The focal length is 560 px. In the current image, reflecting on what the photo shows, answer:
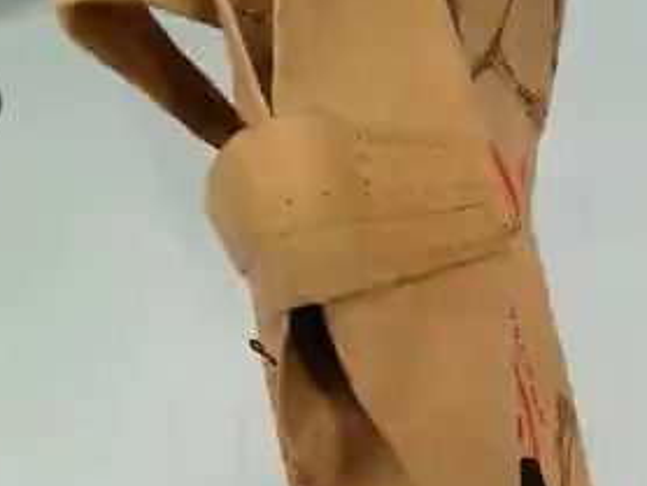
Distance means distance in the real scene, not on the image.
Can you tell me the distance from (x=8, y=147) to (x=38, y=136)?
0.140 ft

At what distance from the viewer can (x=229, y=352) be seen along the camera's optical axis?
0.814m

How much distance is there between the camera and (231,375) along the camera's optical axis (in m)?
0.808

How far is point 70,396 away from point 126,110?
1.302 ft

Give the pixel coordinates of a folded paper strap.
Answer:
[352,208]

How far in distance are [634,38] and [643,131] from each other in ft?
0.449

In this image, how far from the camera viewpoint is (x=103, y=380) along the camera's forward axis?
834 mm

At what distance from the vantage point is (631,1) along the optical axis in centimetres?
80.8

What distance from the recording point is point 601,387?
2.367 ft

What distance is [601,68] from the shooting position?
2.619 feet

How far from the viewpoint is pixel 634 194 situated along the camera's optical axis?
2.496 feet

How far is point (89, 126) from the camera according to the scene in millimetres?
895

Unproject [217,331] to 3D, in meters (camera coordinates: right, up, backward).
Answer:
(-0.142, -0.126, -0.821)

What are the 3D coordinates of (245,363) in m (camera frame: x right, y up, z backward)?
(-0.107, -0.170, -0.809)
